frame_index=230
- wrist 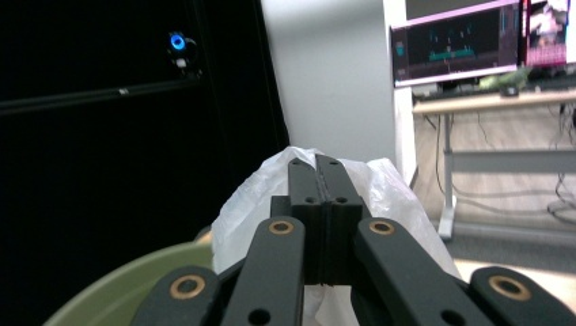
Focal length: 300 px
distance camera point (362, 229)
7.3 centimeters, roughly.
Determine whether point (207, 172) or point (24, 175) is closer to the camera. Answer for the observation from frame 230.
Point (24, 175) is closer to the camera.
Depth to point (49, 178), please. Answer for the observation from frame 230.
That's 104.1 centimeters.
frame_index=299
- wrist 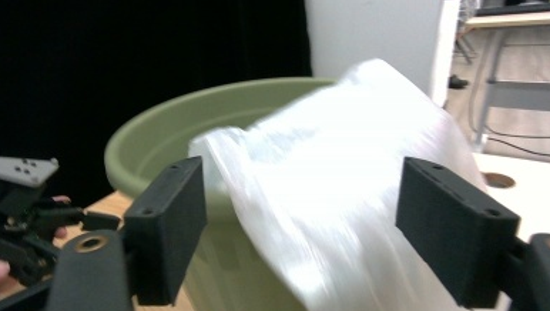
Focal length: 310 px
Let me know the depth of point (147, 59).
Point (147, 59) sits about 124.9 centimeters away.
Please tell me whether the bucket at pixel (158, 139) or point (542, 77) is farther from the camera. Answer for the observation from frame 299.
Point (542, 77) is the farther one.
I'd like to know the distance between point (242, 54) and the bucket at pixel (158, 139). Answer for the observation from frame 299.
Just about 137.4 centimeters.
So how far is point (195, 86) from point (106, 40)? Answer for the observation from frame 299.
I get 44.6 centimeters.
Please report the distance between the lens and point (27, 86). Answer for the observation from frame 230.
99.0 centimeters, roughly.
